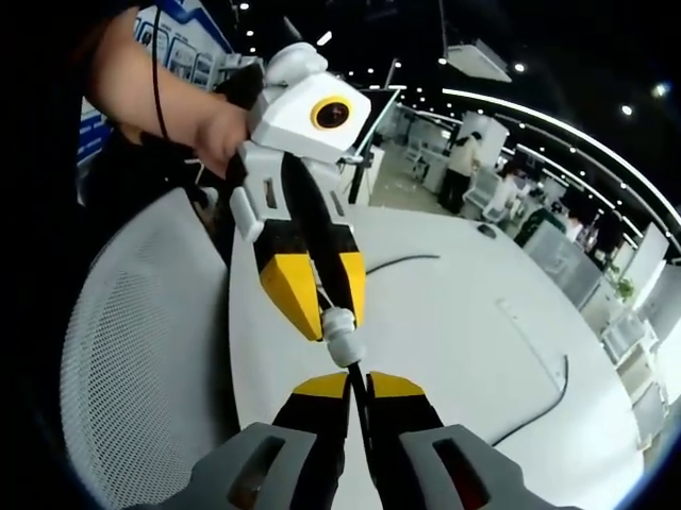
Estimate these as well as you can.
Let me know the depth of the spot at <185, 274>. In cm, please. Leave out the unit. 25.4
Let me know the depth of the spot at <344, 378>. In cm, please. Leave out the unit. 9.5
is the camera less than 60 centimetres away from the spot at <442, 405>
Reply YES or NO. YES
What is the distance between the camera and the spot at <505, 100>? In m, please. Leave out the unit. 2.811
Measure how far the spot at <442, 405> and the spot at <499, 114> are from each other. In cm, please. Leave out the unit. 591.5
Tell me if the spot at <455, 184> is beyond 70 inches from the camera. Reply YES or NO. YES
